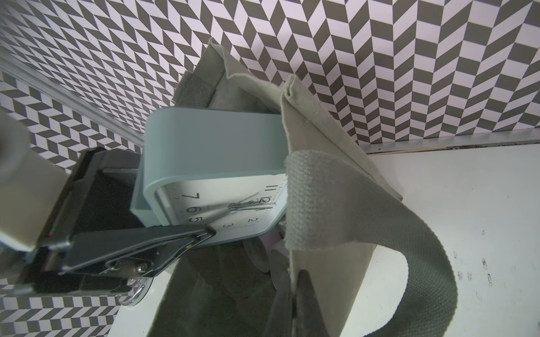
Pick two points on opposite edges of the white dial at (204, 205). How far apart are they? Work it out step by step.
Real size ≈ 9.2 cm
Edges: (164, 208), (276, 200)
Apparent size = sqrt((276 - 164)^2 + (208 - 200)^2) = 112 px
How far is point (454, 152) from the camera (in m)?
0.34
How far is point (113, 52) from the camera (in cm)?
37.2
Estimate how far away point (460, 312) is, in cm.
25.2
